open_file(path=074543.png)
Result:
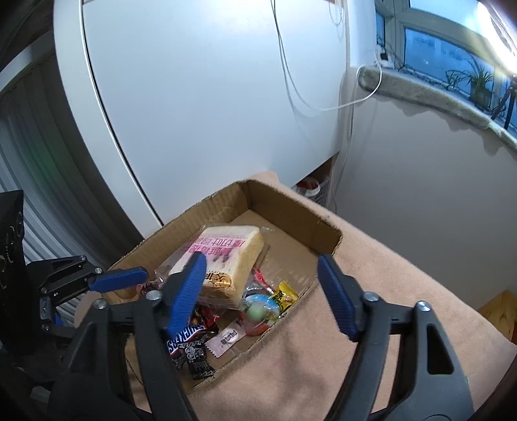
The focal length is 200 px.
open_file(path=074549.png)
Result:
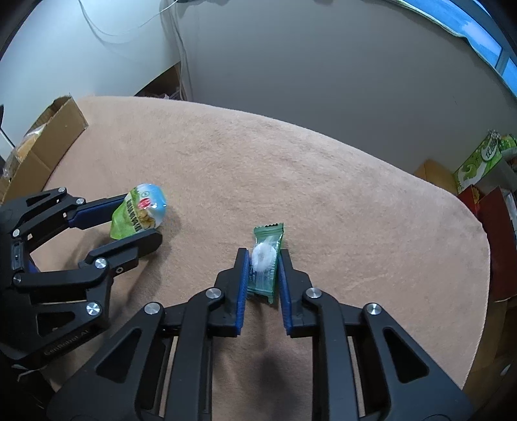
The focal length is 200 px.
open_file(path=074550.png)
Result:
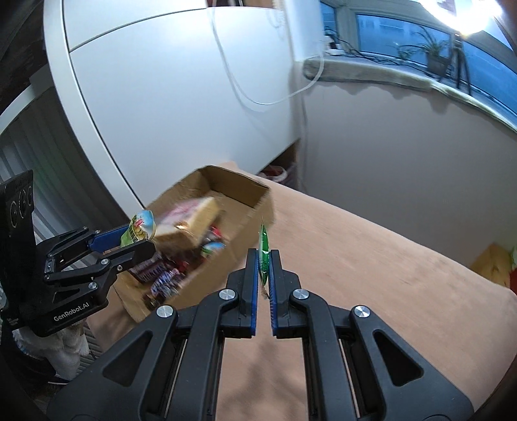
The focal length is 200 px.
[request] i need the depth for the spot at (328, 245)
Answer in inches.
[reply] 10.6
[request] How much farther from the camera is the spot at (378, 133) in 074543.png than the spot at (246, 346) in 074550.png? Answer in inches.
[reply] 12.7
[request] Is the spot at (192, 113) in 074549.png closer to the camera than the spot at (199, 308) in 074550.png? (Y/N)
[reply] N.
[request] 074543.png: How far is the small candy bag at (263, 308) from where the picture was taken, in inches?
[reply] 7.3
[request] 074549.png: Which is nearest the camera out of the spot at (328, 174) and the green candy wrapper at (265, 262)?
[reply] green candy wrapper at (265, 262)
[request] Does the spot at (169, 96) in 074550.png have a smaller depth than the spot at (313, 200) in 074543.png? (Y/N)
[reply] Y.
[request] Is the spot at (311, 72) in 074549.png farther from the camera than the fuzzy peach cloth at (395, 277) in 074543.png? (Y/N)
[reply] Y.
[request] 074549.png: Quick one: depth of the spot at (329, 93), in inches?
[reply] 19.7
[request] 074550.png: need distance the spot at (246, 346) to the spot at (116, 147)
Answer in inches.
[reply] 14.9
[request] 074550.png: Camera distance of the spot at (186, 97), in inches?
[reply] 13.9
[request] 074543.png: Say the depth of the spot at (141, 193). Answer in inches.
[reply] 10.4
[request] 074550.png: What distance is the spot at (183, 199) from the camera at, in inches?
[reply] 14.0
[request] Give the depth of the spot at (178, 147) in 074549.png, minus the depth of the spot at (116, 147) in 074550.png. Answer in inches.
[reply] -4.6
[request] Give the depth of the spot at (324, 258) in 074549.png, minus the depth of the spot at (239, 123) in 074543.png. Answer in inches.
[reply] -8.0
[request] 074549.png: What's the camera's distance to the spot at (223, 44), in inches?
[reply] 18.4
